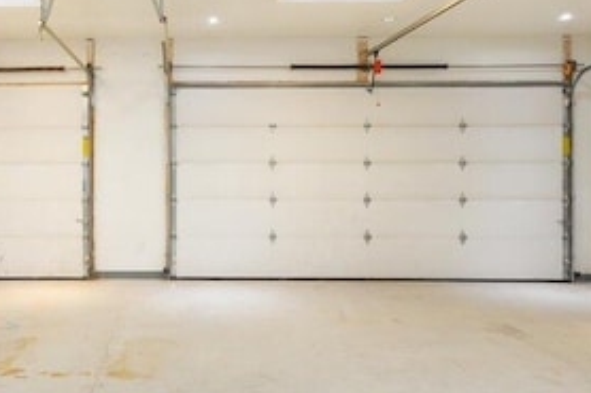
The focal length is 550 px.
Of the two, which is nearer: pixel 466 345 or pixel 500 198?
pixel 466 345

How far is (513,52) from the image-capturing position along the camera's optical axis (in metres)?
7.74

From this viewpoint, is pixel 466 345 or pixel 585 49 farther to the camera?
pixel 585 49

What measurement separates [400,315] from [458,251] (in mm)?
2218

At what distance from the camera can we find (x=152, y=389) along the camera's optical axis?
3.43m

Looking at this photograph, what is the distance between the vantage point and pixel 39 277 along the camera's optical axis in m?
6.61

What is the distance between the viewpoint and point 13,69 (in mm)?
6361

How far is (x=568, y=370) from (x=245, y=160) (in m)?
4.02

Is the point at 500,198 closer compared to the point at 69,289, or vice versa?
the point at 69,289

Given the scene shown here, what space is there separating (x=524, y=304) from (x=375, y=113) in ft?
8.89

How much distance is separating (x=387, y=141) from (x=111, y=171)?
3585 mm

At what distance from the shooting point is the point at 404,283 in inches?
295

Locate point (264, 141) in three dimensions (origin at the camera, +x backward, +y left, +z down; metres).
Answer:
(-7.16, 0.47, -0.72)

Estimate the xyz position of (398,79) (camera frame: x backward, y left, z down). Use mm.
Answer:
(-7469, -1201, -1515)

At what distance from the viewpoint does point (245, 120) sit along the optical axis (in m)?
7.09

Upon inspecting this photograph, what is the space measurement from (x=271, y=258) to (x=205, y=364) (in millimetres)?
3294

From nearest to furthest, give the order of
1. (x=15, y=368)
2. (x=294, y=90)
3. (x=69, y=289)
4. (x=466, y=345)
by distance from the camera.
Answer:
(x=15, y=368)
(x=466, y=345)
(x=69, y=289)
(x=294, y=90)

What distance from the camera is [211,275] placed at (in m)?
7.09

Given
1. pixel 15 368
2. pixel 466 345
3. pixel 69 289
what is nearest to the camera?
pixel 15 368

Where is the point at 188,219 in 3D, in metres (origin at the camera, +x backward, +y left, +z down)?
(-6.99, 1.44, 0.30)

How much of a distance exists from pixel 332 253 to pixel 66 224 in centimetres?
346

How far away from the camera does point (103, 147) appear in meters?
6.72

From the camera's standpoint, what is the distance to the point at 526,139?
7.85m
